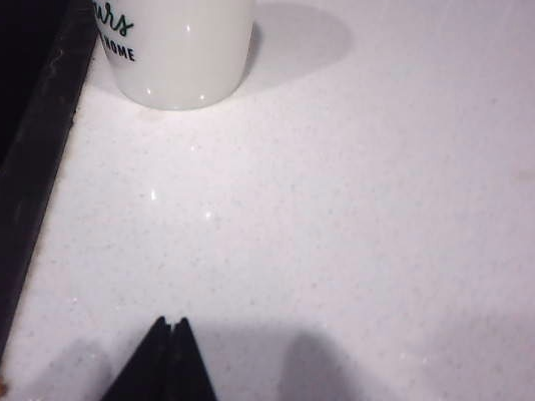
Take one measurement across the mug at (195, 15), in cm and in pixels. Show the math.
Real size ≈ 8.0 cm
Edge pixels: (95, 15), (253, 15)
Apparent size = 253 − 95 = 158 px
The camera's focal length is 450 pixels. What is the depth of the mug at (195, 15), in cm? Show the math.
Depth = focal length × real size / apparent size = 450 × 8.0 / 158 = 22.8 cm
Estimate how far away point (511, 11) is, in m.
0.342
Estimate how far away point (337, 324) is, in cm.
16.4
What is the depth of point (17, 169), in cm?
20.4
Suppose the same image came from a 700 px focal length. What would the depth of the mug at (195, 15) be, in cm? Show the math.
Depth = focal length × real size / apparent size = 700 × 8.0 / 158 = 35.4 cm
